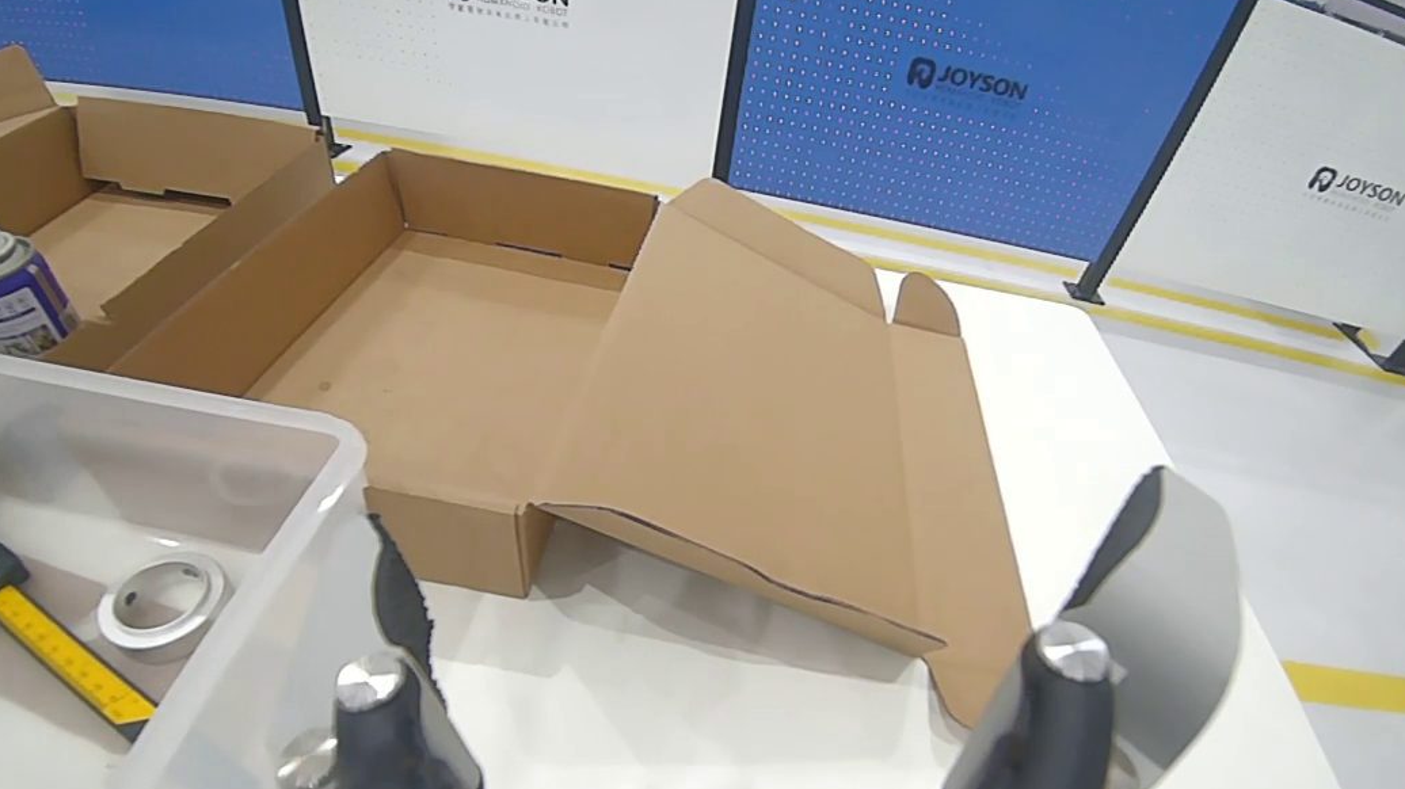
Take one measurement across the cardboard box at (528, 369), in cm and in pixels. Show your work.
Real span ~ 47.9 cm
Opposite edges: (210, 285), (998, 494)
Span in pixels = sqrt((998 - 210)**2 + (494 - 285)**2) = 815 px
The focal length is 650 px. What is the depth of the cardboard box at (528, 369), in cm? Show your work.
Depth = focal length * real span / span in pixels = 650 * 47.9 / 815 = 38.2 cm
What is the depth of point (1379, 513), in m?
1.746
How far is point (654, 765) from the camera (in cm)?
27.1
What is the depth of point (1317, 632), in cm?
139.9
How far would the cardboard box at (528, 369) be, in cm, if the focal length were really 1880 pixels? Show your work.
Depth = focal length * real span / span in pixels = 1880 * 47.9 / 815 = 110.5 cm
